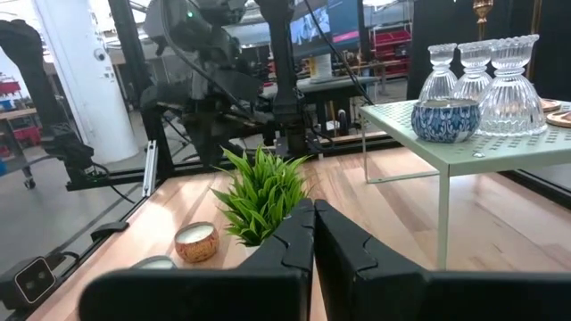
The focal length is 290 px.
I want to know how far the spot at (484, 170) is from the camera. Give it in millimeters.
Answer: 238
the camera and the spot at (28, 160) less than 2100mm apart?
Answer: No.
Estimate the camera's range to the spot at (354, 26). Give it in millimeters.
Answer: 914
Out of the spot at (97, 135) and the spot at (98, 178), which is closer in?
Answer: spot at (98, 178)
Please report the distance between the lens and the spot at (102, 87). Give it in millimeters.
Answer: 3164
Calculate the distance from the spot at (102, 87) to the spot at (98, 178). Give it in millimeters.
Answer: 3001
How far away does the spot at (211, 210) sit from the point where this was shot, in millimeters?
Answer: 558
